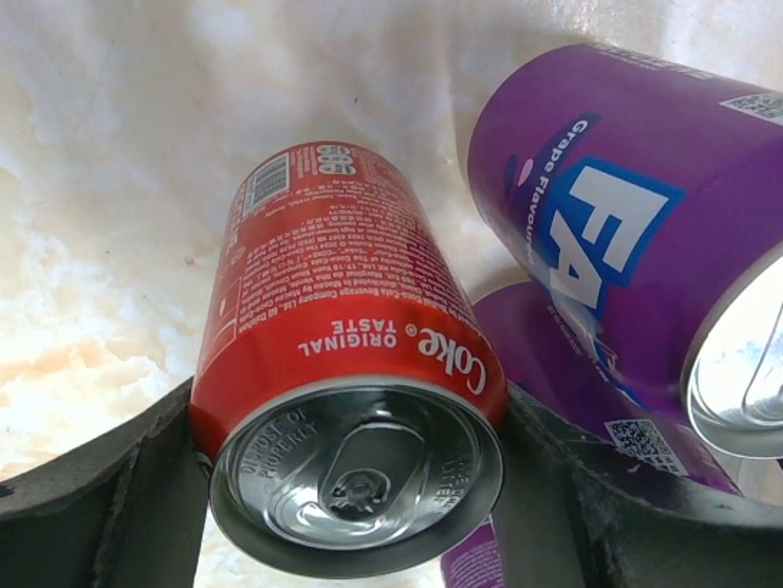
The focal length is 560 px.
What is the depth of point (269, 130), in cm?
17.6
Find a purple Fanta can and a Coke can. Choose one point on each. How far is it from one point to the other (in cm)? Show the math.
Purple Fanta can: pixel (632, 176), depth ≈ 10.5 cm
Coke can: pixel (348, 401), depth ≈ 9.2 cm
Offset in the image plane ≈ 6.7 cm
Depth offset = 10.5 − 9.2 = 1.3 cm
Straight-line distance = √(offset in the image plane² + depth offset²) = √(6.7² + 1.3²) = 6.8 cm
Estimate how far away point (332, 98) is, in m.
0.17
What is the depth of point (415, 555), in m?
0.11
